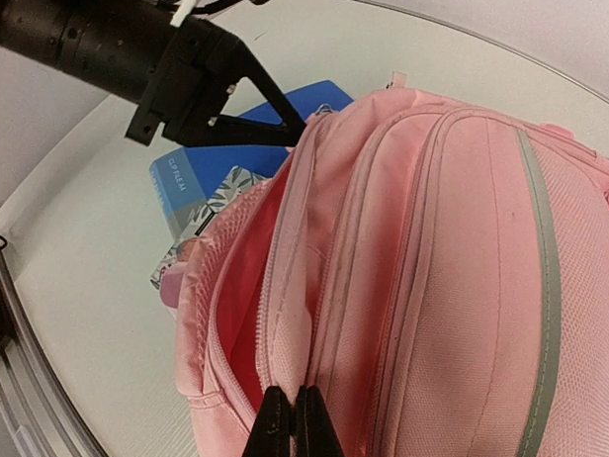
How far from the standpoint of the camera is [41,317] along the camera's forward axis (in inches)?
11.73

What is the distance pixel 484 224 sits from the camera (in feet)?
0.634

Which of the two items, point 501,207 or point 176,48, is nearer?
point 176,48

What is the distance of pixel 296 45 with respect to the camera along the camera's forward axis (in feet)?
1.522

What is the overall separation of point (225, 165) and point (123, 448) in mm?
295

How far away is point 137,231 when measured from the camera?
333 millimetres

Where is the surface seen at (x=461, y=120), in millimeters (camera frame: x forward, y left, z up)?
(227, -117, 80)

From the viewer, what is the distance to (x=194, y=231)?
0.914 feet

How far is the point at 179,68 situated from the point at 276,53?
37.4 centimetres

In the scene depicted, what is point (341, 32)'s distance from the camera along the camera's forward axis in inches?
18.46

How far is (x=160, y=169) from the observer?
1.166 feet

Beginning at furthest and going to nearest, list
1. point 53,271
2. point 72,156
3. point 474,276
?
point 72,156
point 53,271
point 474,276

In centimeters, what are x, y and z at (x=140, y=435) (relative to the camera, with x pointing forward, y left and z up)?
(23.1, 13.9, -17.7)

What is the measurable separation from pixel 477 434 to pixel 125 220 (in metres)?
0.373

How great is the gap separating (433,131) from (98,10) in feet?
0.710

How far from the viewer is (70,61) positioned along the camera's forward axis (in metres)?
0.133

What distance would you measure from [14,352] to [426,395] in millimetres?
408

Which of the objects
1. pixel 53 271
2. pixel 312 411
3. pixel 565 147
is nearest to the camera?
pixel 312 411

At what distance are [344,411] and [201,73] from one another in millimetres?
164

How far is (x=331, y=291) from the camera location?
14.5cm

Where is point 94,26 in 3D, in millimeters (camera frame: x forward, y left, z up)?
(126, 104, 100)

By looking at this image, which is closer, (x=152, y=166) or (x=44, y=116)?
(x=152, y=166)

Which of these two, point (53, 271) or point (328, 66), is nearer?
point (53, 271)
